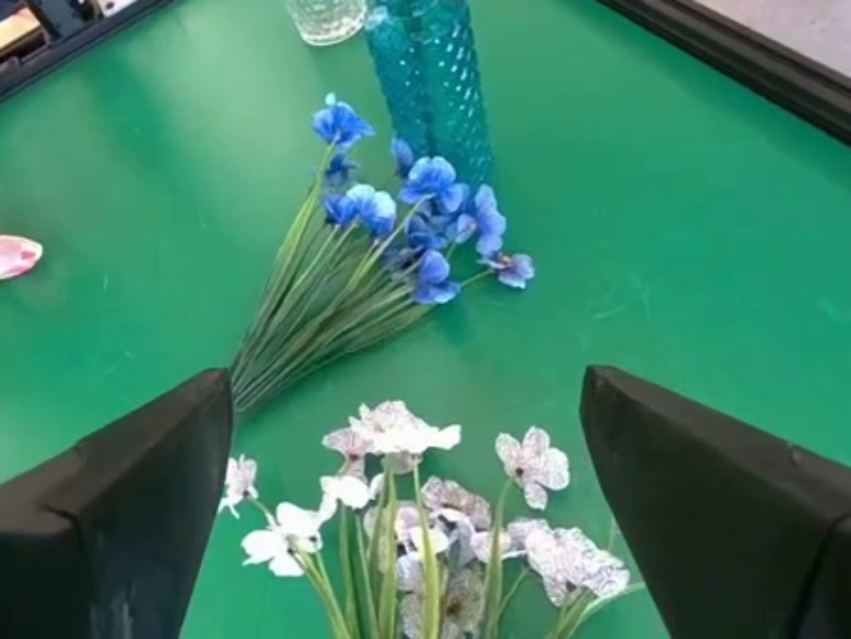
Suppose the wrist-camera picture is spun 180 degrees. Of the bouquet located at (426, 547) or the blue vase, which ends up closer to the image's top? Answer in JSON.
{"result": "the bouquet"}

Reading the photo row by row from the top, which of the bouquet or the blue vase would you reach first? Answer in JSON.
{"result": "the blue vase"}

